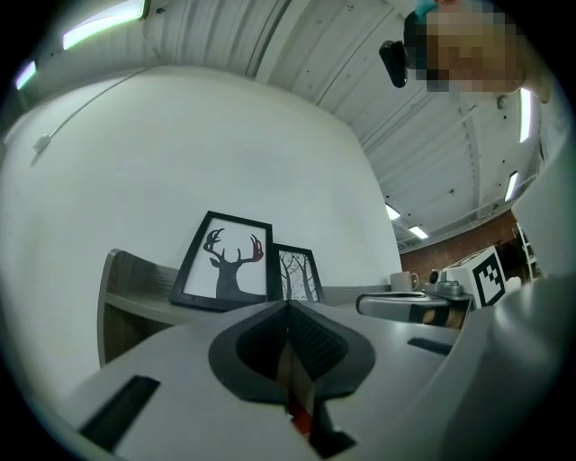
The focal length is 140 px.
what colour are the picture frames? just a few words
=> black
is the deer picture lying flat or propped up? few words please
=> propped up
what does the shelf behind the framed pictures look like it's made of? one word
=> wood
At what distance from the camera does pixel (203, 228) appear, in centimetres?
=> 24.5 cm
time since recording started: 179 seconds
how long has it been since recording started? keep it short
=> 179 seconds
